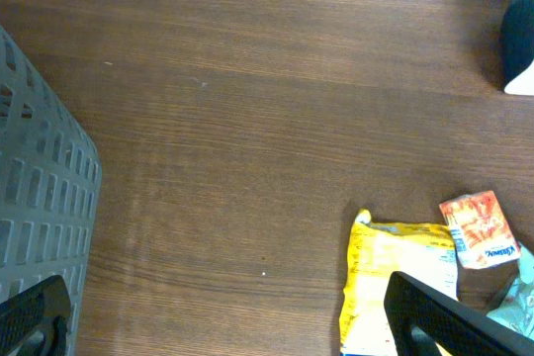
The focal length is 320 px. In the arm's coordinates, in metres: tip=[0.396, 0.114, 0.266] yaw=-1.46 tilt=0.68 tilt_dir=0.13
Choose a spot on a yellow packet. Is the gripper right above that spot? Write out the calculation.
Yellow packet: at (407, 247)
Going straight down, the gripper lands at: (231, 263)
Error right in the picture ≈ 0.190 m
Error up in the picture ≈ 0.018 m
Picture right, in the arm's axes = (cos(yaw), sin(yaw)) = (cos(-1.46), sin(-1.46)) = (0.111, -0.994)
Picture up, in the arm's axes = (-sin(yaw), cos(yaw)) = (0.994, 0.111)
Move = error right × picture right + error up × picture up = 0.190 × (0.111, -0.994) + 0.018 × (0.994, 0.111) = (0.039, -0.187) m
New position = tip + move = (0.396, 0.114) + (0.039, -0.187) = (0.435, -0.073) m
Distance to move = √(0.039² + (-0.187)²) = 0.191 m
Lined up (within 0.02 m)? 0.191 ≥ 0.02, so no
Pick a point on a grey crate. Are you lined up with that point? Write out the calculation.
Grey crate: at (7, 176)
Going straight down, the gripper lands at: (231, 263)
Error right in the picture ≈ -0.137 m
Error up in the picture ≈ 0.055 m
Picture right, in the arm's axes = (cos(yaw), sin(yaw)) = (cos(-1.46), sin(-1.46)) = (0.111, -0.994)
Picture up, in the arm's axes = (-sin(yaw), cos(yaw)) = (0.994, 0.111)
Move = error right × picture right + error up × picture up = -0.137 × (0.111, -0.994) + 0.055 × (0.994, 0.111) = (0.039, 0.142) m
New position = tip + move = (0.396, 0.114) + (0.039, 0.142) = (0.435, 0.256) m
Distance to move = √(0.039² + 0.142²) = 0.147 m
Lined up (within 0.02 m)? 0.147 ≥ 0.02, so no
